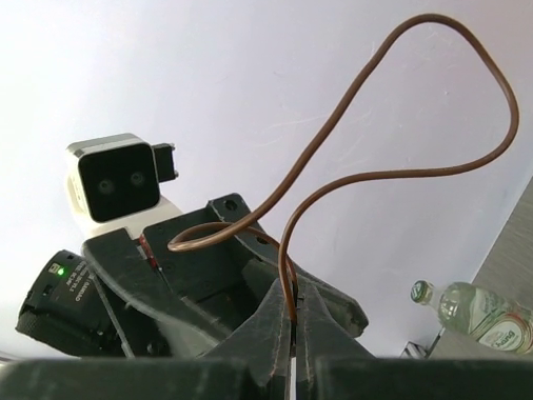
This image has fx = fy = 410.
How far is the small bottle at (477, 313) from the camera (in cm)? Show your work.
True size ≈ 5.7 cm
Endpoints: (469, 335), (488, 290)
Size in the image = √((488 - 469)² + (335 - 290)²) = 49 px
Distance = focal length × true size / size in the image = 410 × 5.7 / 49 = 47.7 cm
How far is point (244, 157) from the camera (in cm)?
65.8
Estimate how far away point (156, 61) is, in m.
0.603
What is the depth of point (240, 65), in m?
0.615
